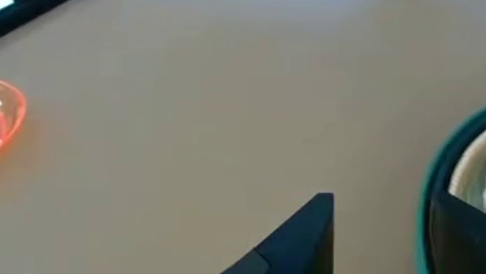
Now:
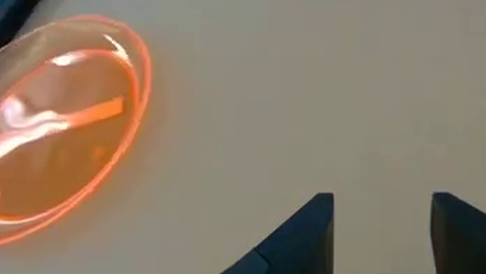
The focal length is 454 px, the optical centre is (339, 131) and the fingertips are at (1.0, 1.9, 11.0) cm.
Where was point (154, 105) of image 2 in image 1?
[14, 148]
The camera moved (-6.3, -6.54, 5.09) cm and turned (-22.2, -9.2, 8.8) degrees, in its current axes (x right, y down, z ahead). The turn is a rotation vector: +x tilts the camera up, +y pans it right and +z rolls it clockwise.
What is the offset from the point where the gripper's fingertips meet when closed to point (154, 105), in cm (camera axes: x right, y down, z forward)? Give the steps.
Same point in image 1: (14, 148)
Lens distortion: small
With the camera's turn undone = (14, 148) rotated by (22.2, 9.2, -8.8) degrees = (97, 16)
Parallax in y = 16 - 105 = -89 px
Pixels from centre = 16 - 131 = -115 px
Depth = (focal length * move down - pixels from centre * move ahead) / parallax = (454 * (-6.54) - (-115) * 5.09) / (-89) = (-2969.16 - (-585.35)) / (-89) = -2383.81 / (-89) = 26.8 cm
Right of the camera = (x - centre x) * depth / focal length = (154 - 339) * 26.8 / 454 = -10.9 cm
Down from the camera = (y - centre y) * depth / focal length = (105 - 131) * 26.8 / 454 = -1.5 cm
Offset = (right, down, depth) - fingertips = (-10.9, -1.5, 26.8) - (1.0, 1.9, 11.0) = (-11.9, -3.4, 15.8) cm
Between the fingers? no
